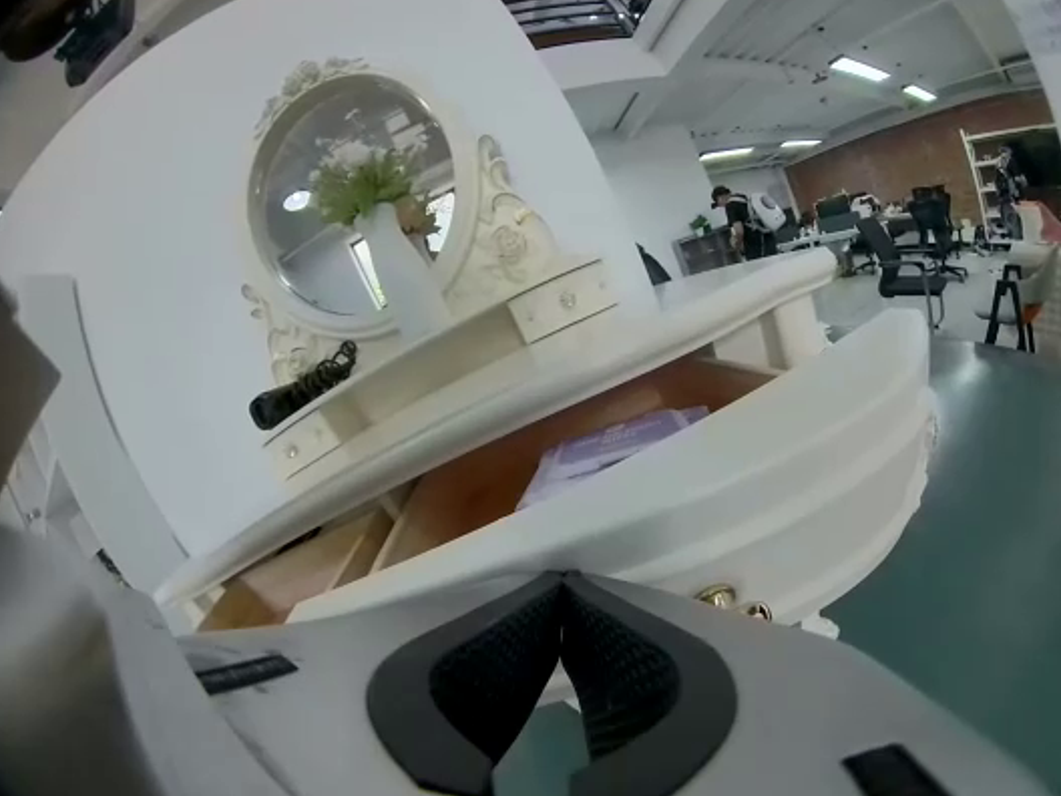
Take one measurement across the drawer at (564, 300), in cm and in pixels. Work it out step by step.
Actual span: about 15.9 cm
Edges: (518, 322), (607, 281)
Apparent span = sqrt((607 - 518)^2 + (322 - 281)^2) = 98 px
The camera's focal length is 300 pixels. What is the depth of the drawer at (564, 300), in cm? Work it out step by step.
Distance = focal length * actual span / apparent span = 300 * 15.9 / 98 = 48.7 cm
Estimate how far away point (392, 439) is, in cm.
21.3
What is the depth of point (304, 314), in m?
0.486
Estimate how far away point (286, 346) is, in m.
0.496
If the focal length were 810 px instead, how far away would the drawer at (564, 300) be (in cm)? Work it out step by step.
Distance = focal length * actual span / apparent span = 810 * 15.9 / 98 = 131.4 cm
